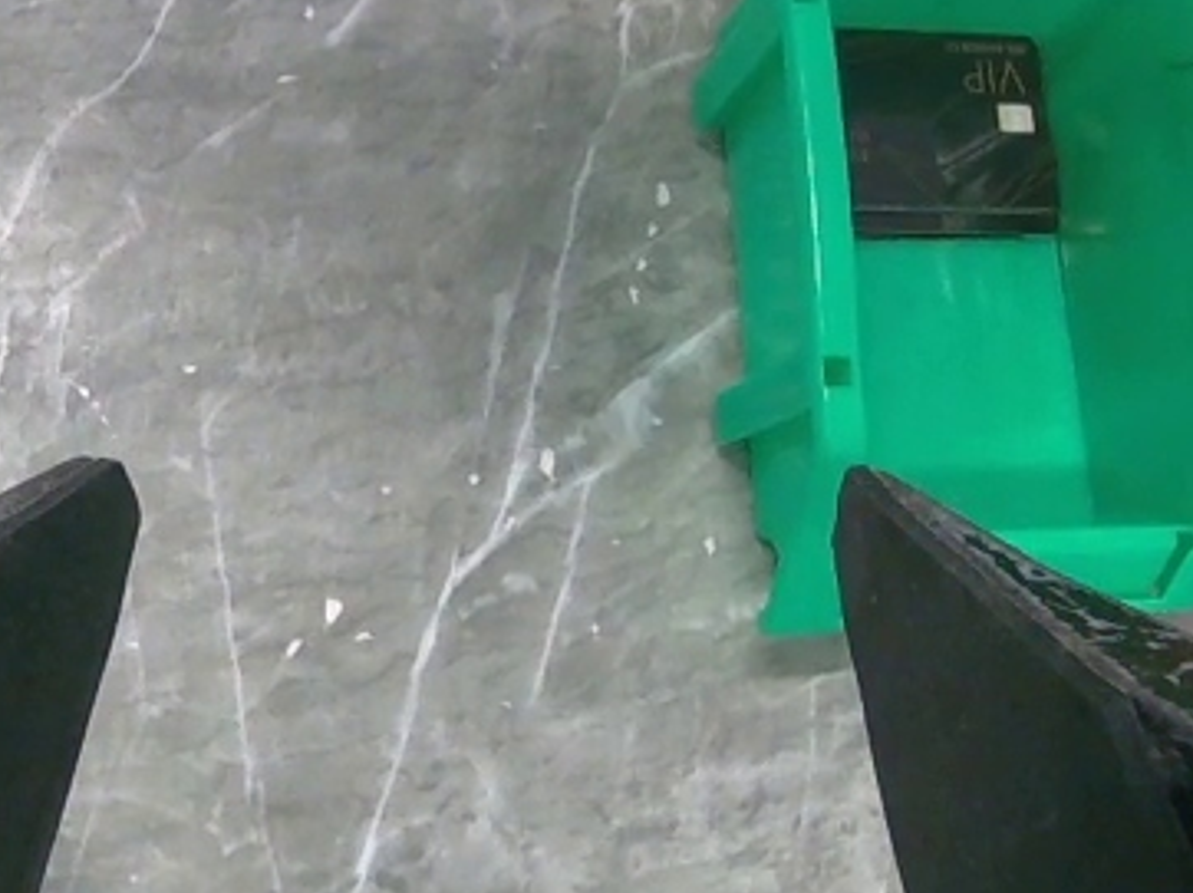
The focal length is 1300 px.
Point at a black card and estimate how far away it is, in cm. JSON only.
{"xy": [940, 103], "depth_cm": 37.6}
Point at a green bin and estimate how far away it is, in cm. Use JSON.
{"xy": [1095, 380], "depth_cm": 36.5}
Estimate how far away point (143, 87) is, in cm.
34.7
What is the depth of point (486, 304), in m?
0.350
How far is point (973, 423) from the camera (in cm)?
36.5
